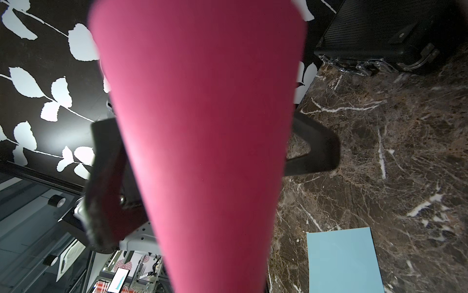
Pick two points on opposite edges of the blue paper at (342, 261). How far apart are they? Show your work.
Actual span ≈ 11.2 cm
Opposite edges: (309, 263), (377, 260)
Span in pixels = √((377 − 309)² + (263 − 260)²) = 68 px
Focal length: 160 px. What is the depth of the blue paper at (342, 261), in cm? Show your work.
Distance from the camera = focal length × actual span / span in pixels = 160 × 11.2 / 68 = 26.4 cm
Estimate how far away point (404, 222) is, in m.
0.21
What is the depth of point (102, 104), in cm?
57.9
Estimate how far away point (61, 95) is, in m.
0.56
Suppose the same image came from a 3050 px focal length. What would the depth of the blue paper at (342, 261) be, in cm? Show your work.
Distance from the camera = focal length × actual span / span in pixels = 3050 × 11.2 / 68 = 502.4 cm
